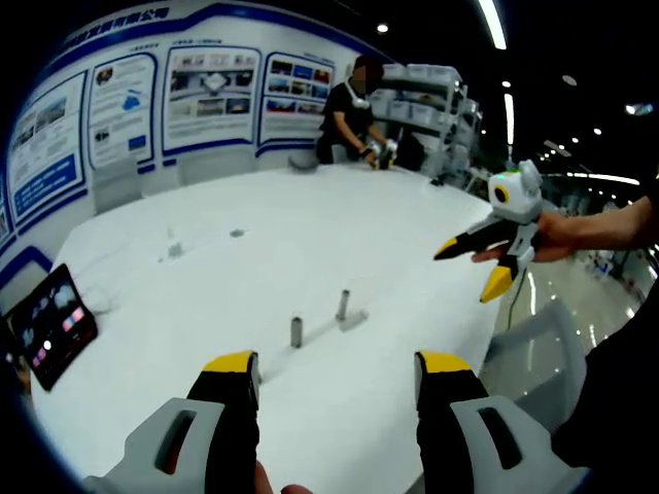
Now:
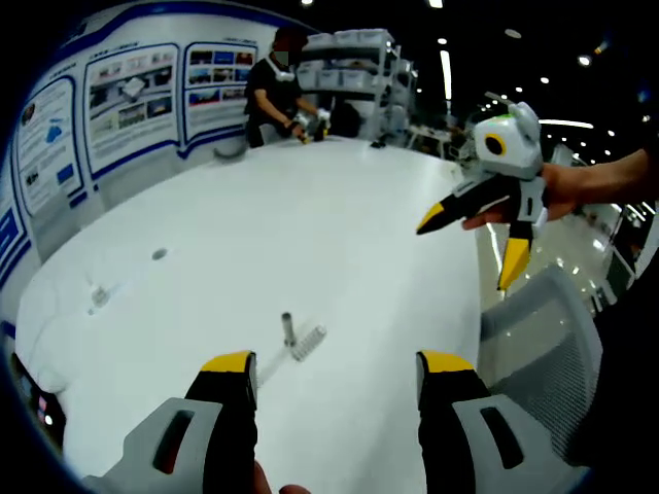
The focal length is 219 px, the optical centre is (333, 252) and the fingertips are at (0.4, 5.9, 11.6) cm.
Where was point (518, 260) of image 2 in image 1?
[498, 282]
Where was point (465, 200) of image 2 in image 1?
[476, 237]
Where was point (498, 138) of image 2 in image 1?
[503, 189]
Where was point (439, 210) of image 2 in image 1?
[453, 243]
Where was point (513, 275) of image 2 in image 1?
[492, 292]
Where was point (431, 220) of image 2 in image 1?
[446, 250]
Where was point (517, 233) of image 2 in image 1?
[503, 262]
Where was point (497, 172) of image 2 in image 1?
[503, 217]
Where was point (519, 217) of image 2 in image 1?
[508, 252]
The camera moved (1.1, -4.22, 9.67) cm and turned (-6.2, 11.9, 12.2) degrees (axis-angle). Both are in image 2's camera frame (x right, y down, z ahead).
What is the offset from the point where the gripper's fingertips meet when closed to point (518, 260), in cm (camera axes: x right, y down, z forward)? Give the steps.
Same point in image 1: (498, 282)
Lens distortion: too large to triangulate
Depth ~ 12.7 cm
Right of the camera ~ 14.7 cm
Down from the camera ~ 0.7 cm
Offset = (right, down, depth) - fingertips = (14.7, 0.7, 12.7) - (0.4, 5.9, 11.6) = (14.3, -5.2, 1.1) cm
Between the fingers? no
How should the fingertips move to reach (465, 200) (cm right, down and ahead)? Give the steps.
Same point in image 1: (476, 237)
Lens distortion: too large to triangulate
Depth ~ 22.4 cm
Right of the camera ~ 16.0 cm
Down from the camera ~ -6.3 cm
Offset = (right, down, depth) - fingertips = (16.0, -6.3, 22.4) - (0.4, 5.9, 11.6) = (15.6, -12.2, 10.8) cm
Between the fingers? no
